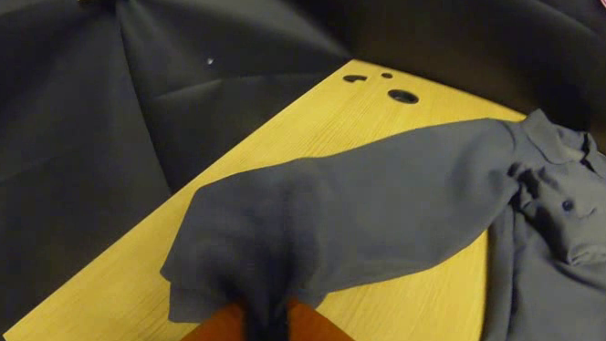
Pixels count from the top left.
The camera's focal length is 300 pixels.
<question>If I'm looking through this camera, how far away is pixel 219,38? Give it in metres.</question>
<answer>0.522 m</answer>
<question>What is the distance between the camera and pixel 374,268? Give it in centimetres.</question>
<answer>20.9 cm</answer>
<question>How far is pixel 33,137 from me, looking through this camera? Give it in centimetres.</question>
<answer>35.6 cm</answer>
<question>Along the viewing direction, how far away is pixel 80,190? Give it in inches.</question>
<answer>18.5 in</answer>
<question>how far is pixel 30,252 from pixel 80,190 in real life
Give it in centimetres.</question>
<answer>21.3 cm</answer>
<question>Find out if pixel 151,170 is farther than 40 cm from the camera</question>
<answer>Yep</answer>
